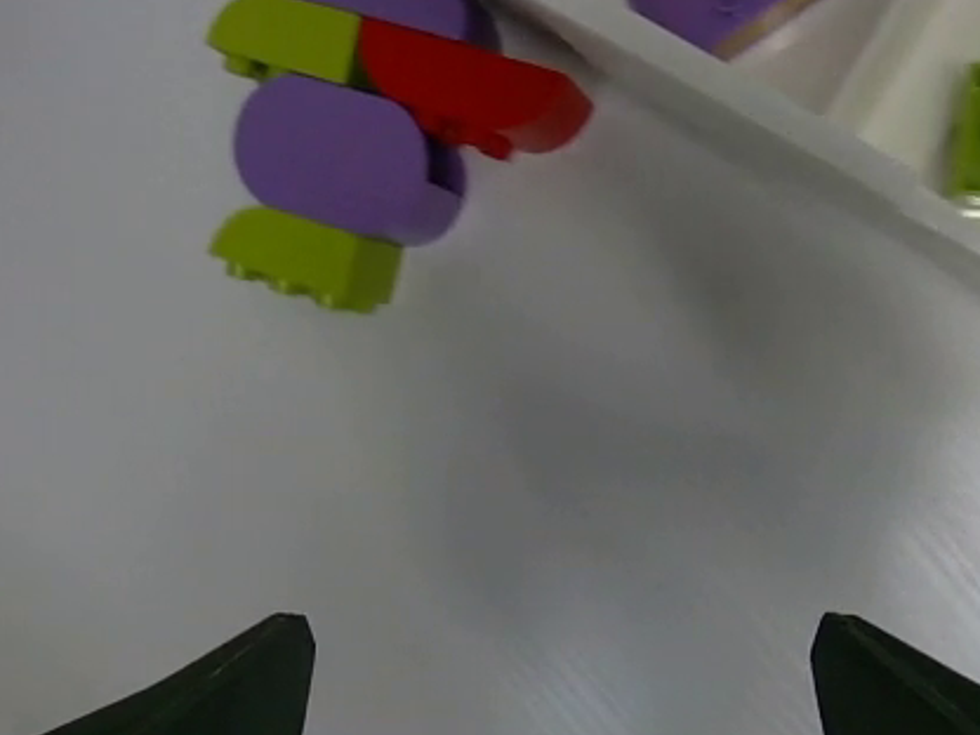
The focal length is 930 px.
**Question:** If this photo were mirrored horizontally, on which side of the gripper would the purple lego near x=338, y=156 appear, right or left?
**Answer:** right

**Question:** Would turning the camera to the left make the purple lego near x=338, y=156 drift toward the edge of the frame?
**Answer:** no

